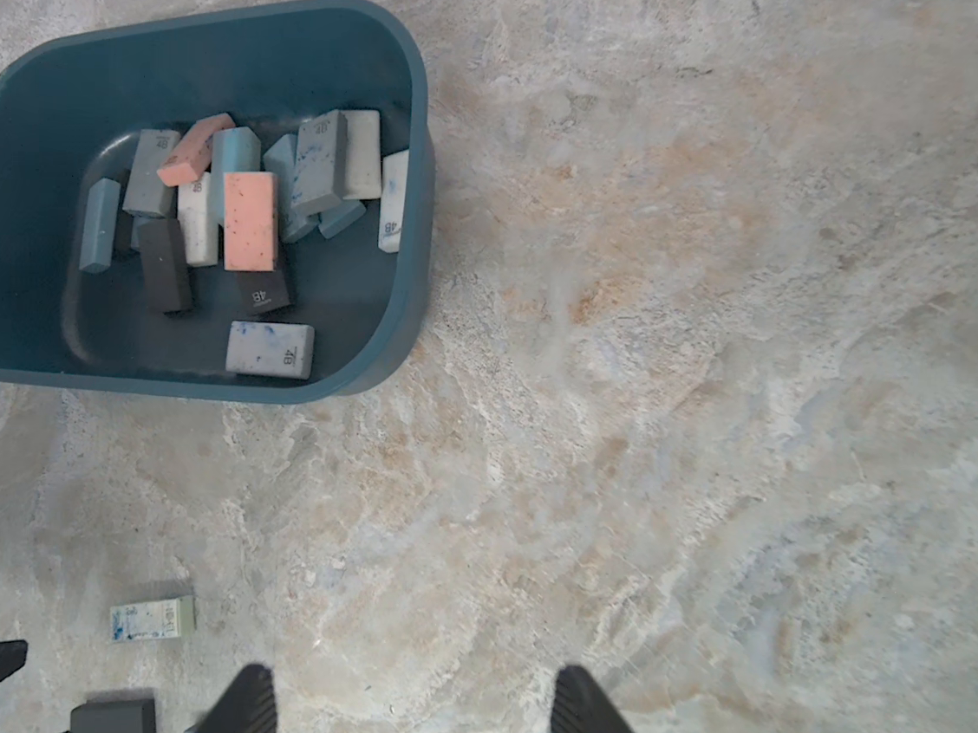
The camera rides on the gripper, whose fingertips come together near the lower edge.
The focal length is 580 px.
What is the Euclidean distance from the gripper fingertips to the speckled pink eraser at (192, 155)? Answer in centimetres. 28 centimetres.
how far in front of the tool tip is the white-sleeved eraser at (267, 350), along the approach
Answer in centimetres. 20 centimetres.
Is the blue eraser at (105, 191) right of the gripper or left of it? Left.
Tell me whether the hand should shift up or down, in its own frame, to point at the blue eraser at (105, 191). Up.
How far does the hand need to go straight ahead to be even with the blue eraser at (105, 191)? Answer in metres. 0.26 metres.
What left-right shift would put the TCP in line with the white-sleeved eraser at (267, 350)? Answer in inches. Left: 3 inches.
